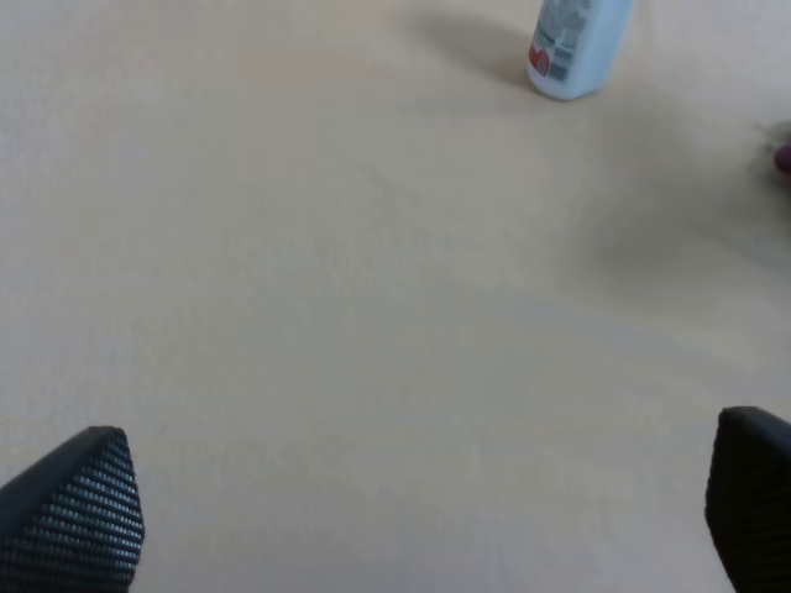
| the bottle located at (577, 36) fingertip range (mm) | 433 |
